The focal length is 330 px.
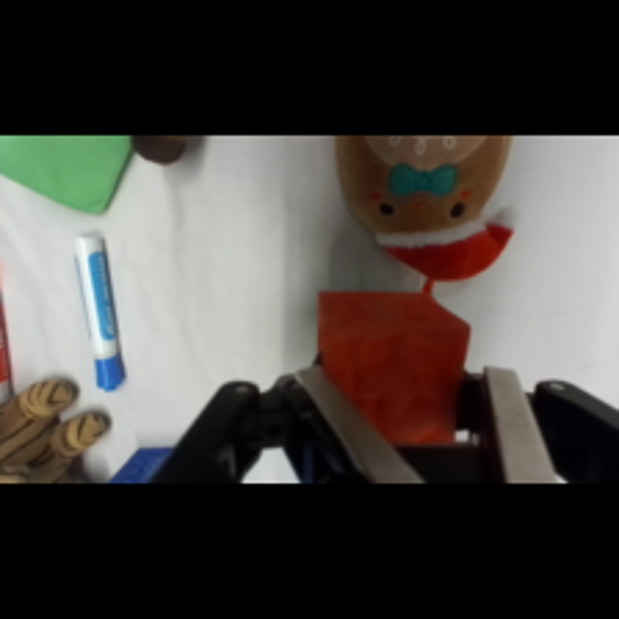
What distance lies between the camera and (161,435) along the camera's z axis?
296 millimetres

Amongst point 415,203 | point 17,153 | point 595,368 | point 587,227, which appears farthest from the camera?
point 595,368

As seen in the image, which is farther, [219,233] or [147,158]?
[219,233]

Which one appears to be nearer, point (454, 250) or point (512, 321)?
point (454, 250)

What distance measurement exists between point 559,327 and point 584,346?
27 millimetres

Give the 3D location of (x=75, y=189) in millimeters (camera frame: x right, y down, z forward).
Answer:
(-165, -88, 234)

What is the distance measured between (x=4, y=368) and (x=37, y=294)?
0.072m

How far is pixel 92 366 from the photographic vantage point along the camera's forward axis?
0.934 feet

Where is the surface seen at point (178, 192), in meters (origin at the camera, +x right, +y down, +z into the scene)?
(-0.101, -0.093, 0.254)

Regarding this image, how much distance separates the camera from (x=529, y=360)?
27.4 centimetres

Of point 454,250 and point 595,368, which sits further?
point 595,368

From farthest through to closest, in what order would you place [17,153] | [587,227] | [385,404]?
1. [587,227]
2. [17,153]
3. [385,404]

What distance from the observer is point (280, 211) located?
255mm

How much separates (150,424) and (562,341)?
1.158 feet

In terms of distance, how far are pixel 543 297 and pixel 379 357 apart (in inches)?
8.49

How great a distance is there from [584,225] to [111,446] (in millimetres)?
430

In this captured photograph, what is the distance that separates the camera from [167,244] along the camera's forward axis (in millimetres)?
262

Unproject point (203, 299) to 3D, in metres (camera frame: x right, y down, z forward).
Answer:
(-0.087, -0.011, 0.270)

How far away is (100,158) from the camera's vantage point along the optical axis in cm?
23.3

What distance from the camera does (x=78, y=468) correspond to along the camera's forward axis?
305 mm

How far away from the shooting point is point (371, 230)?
218 mm

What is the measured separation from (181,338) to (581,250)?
0.323 m

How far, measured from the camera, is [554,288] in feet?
0.858
